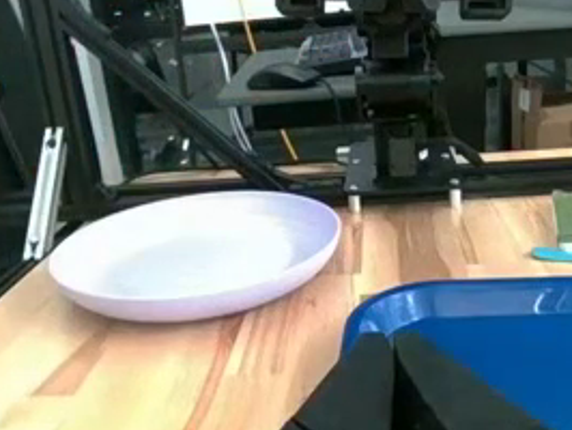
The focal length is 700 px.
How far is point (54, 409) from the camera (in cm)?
43.6
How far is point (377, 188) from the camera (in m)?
0.744
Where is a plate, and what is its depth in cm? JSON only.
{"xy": [190, 259], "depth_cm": 63.9}
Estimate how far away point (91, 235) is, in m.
0.638
